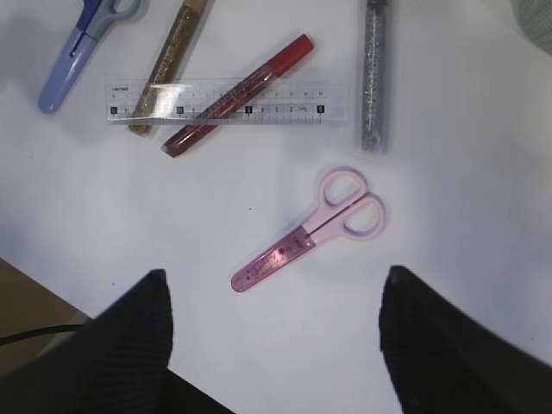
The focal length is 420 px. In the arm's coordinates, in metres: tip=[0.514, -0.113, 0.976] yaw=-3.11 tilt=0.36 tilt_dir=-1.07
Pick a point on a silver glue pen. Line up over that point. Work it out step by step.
Silver glue pen: at (374, 142)
Where the gripper would land: (312, 199)
Gap right in the image ≈ 0.042 m
Gap up in the image ≈ 0.041 m
Image right, in the arm's axes = (cos(yaw), sin(yaw)) = (cos(-3.11), sin(-3.11)) = (-1.000, -0.032)
Image up, in the arm's axes = (-sin(yaw), cos(yaw)) = (0.032, -1.000)
Move = gap right × image right + gap up × image up = 0.042 × (-1.000, -0.032) + 0.041 × (0.032, -1.000) = (-0.041, -0.042) m
New position = tip + move = (0.514, -0.113) + (-0.041, -0.042) = (0.473, -0.155) m
Length of the move = √((-0.041)² + (-0.042)²) = 0.059 m
Lined up before moving (within 0.02 m)? 0.059 ≥ 0.02, so no
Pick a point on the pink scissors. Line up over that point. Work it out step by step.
Pink scissors: at (326, 223)
Where the gripper would land: (312, 199)
Gap right in the image ≈ 0.010 m
Gap up in the image ≈ -0.016 m
Image right, in the arm's axes = (cos(yaw), sin(yaw)) = (cos(-3.11), sin(-3.11)) = (-1.000, -0.032)
Image up, in the arm's axes = (-sin(yaw), cos(yaw)) = (0.032, -1.000)
Move = gap right × image right + gap up × image up = 0.010 × (-1.000, -0.032) + (-0.016) × (0.032, -1.000) = (-0.011, 0.016) m
New position = tip + move = (0.514, -0.113) + (-0.011, 0.016) = (0.503, -0.097) m
Length of the move = √((-0.011)² + 0.016²) = 0.019 m
Lined up before moving (within 0.02 m)? 0.019 < 0.02, so yes
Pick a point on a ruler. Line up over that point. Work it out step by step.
Ruler: at (309, 103)
Where the gripper would land: (312, 199)
Gap right in the image ≈ -0.002 m
Gap up in the image ≈ 0.067 m
Image right, in the arm's axes = (cos(yaw), sin(yaw)) = (cos(-3.11), sin(-3.11)) = (-1.000, -0.032)
Image up, in the arm's axes = (-sin(yaw), cos(yaw)) = (0.032, -1.000)
Move = gap right × image right + gap up × image up = -0.002 × (-1.000, -0.032) + 0.067 × (0.032, -1.000) = (0.004, -0.067) m
New position = tip + move = (0.514, -0.113) + (0.004, -0.067) = (0.518, -0.180) m
Length of the move = √(0.004² + (-0.067)²) = 0.067 m
Lined up before moving (within 0.02 m)? 0.067 ≥ 0.02, so no
